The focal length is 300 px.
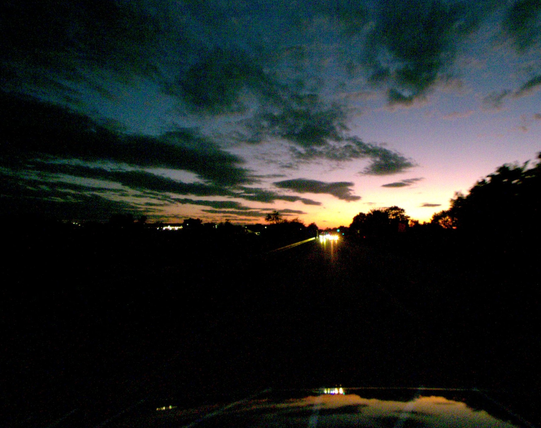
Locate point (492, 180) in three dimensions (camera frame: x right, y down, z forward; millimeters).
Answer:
(27405, -3986, 31014)

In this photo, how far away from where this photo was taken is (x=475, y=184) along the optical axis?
3476 cm

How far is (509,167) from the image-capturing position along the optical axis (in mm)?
29446

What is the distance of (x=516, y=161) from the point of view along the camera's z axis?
29813 millimetres

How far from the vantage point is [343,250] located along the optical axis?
26484 millimetres

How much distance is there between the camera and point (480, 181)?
34255 mm

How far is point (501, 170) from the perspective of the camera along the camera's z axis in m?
29.3

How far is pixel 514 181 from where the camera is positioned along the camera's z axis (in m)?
29.7

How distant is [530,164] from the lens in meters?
28.7

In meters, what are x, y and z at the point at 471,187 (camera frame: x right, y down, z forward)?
(29.20, -3.69, 36.80)

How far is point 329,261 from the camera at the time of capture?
17414 millimetres
